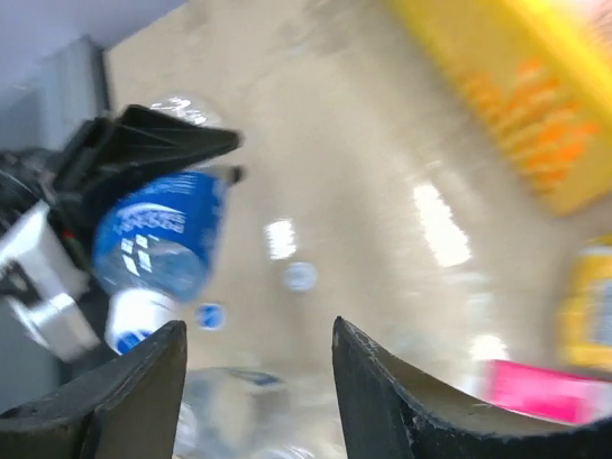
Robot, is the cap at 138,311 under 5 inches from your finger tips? Yes.
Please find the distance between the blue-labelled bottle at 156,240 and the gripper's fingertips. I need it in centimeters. 11
